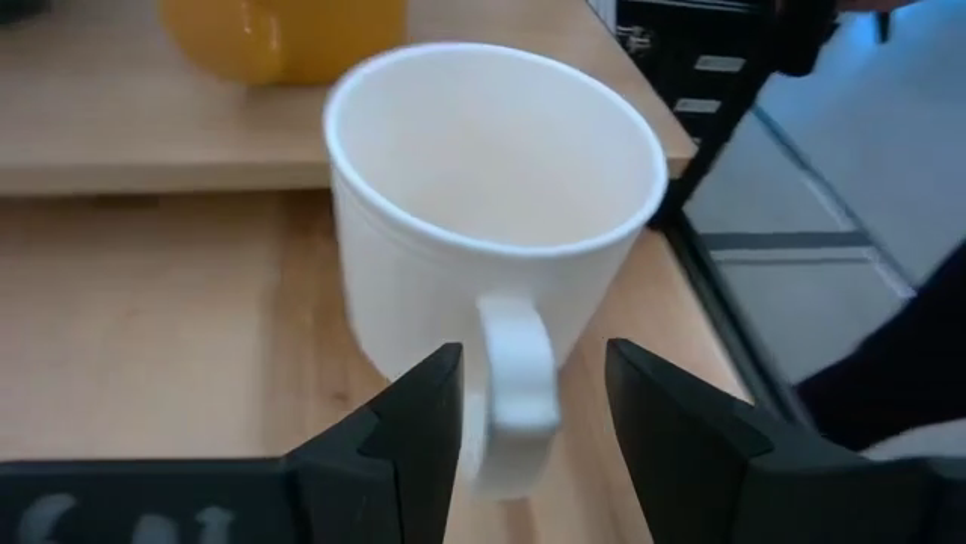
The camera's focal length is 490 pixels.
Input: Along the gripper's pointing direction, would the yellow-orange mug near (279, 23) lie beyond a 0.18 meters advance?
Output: Nope.
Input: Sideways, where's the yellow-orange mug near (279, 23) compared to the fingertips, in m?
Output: Left: 0.083 meters.
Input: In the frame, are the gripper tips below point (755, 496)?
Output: Nope.
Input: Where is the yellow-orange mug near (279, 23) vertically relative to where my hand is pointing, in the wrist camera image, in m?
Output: Up: 0.081 meters.
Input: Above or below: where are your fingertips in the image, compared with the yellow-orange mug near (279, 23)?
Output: Below.
